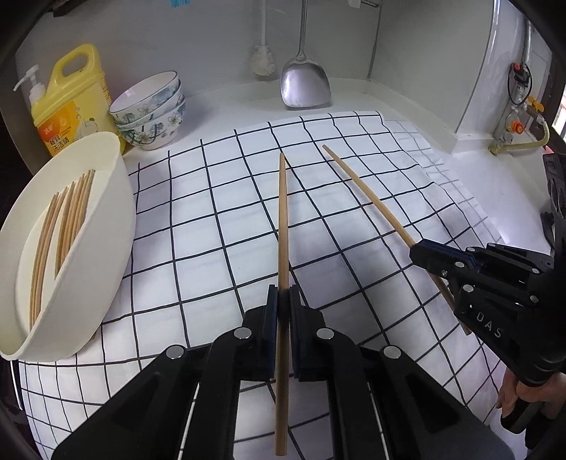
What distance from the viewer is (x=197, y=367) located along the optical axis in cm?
6.2

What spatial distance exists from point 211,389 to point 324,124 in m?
0.320

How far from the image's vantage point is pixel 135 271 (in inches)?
6.51

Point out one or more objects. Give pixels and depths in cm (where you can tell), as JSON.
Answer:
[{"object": "white brush", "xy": [262, 60], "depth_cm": 29.4}, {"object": "checked cloth", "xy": [219, 248], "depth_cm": 18.4}, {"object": "yellow detergent bottle", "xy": [67, 106]}, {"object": "cream oval bin", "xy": [106, 198], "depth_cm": 11.9}, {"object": "wooden chopstick", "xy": [282, 219], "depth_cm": 15.9}, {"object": "metal spatula", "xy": [304, 85], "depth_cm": 29.7}]

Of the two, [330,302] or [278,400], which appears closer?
[278,400]

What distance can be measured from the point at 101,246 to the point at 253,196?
150mm

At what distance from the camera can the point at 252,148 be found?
0.841ft

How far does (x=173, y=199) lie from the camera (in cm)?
21.5

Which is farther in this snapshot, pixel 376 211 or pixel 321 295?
pixel 376 211

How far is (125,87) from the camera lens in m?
0.231

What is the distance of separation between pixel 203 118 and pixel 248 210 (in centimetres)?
24.5

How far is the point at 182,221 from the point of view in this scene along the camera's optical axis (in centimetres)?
19.7

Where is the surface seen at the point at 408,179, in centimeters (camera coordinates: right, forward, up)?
(16.2, 24.1, 7.5)

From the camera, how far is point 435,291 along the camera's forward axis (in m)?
0.162

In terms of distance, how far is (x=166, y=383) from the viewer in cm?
4.7

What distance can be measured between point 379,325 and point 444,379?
0.285 ft

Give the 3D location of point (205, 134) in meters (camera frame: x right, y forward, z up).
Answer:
(-0.120, 0.294, 0.158)

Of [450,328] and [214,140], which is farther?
[214,140]
